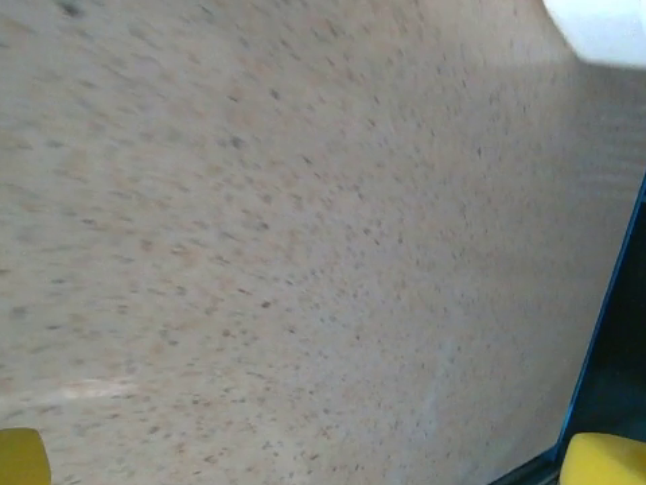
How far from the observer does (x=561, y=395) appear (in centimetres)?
61.7

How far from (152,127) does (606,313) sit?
2.179 feet

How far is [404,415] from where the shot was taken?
0.353 meters

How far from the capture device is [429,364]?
362mm

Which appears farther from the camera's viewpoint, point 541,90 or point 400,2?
point 541,90

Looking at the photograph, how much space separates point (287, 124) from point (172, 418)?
131mm

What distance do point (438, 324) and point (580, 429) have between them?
461mm

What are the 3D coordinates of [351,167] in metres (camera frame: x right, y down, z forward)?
(0.014, -0.035, 0.253)

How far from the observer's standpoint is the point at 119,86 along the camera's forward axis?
6.48 inches

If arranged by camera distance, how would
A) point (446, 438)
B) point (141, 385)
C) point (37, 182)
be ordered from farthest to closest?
point (446, 438), point (141, 385), point (37, 182)

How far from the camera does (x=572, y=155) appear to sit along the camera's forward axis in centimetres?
45.0

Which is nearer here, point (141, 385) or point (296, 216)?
point (141, 385)

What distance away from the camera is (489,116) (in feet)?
1.097

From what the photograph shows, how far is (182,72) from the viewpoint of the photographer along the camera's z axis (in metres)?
0.179

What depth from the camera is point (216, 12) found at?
0.183 meters

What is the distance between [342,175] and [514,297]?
25.3cm

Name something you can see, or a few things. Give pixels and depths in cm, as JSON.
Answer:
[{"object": "white bin", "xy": [598, 3], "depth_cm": 30.9}]

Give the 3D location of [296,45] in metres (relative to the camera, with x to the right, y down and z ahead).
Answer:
(-0.011, -0.079, 0.212)
